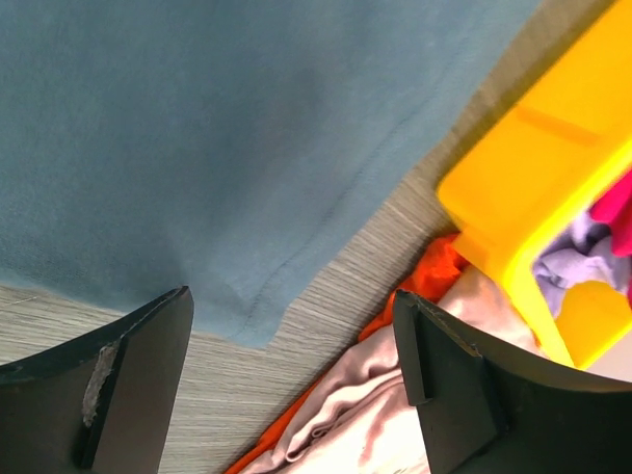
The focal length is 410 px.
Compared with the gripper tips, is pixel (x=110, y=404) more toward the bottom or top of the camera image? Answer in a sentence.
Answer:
Pixel (x=110, y=404) is closer to the bottom edge than the gripper tips.
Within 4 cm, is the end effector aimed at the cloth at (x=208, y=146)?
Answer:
no
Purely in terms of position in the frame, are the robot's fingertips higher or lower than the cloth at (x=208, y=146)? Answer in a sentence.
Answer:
The robot's fingertips are lower in the frame.
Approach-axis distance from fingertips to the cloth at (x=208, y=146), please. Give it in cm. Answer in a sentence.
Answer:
The along-axis distance from the fingertips to the cloth at (x=208, y=146) works out to 3.2 cm.
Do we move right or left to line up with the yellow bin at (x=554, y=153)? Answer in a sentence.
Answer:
The side of the gripper that the yellow bin is on is the right.
